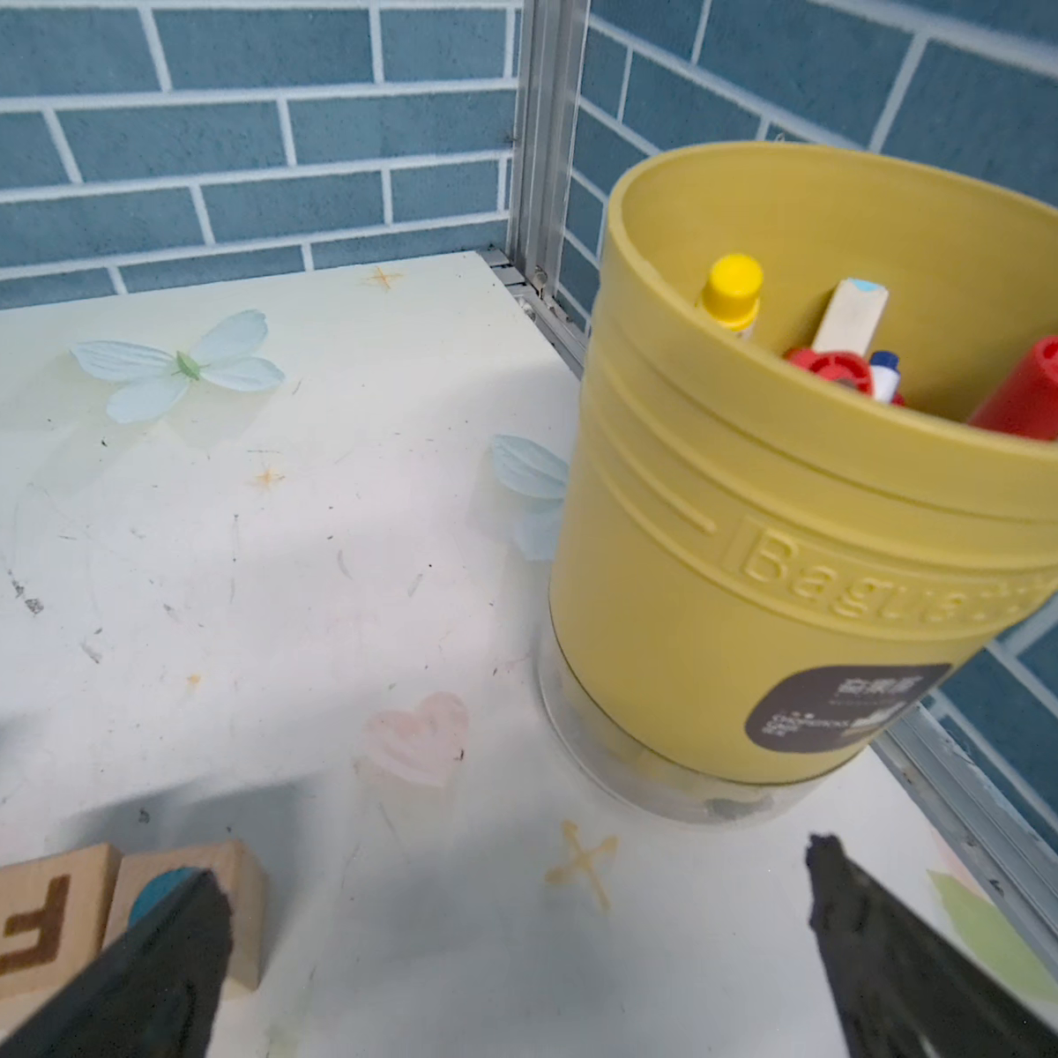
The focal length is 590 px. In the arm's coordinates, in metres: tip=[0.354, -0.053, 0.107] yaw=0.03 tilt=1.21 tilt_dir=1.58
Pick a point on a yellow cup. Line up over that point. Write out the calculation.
Yellow cup: pixel (840, 569)
Where the gripper would land: (495, 990)
Gap right in the picture: about 0.050 m
Gap up in the picture: about 0.039 m
Picture right, in the arm's axes = (cos(yaw), sin(yaw)) = (cos(0.03), sin(0.03)) = (1.000, 0.030)
Picture up, in the arm's axes = (-sin(yaw), cos(yaw)) = (-0.030, 1.000)
Move = gap right * picture right + gap up * picture up = 0.050 * (1.000, 0.030) + 0.039 * (-0.030, 1.000) = (0.049, 0.041) m
Target = tip + move = (0.354, -0.053) + (0.049, 0.041) = (0.403, -0.012) m
Length of the move = sqrt(0.049^2 + 0.041^2) = 0.064 m
Lined up to begin with (within 0.02 m)? 0.064 >= 0.02, so no
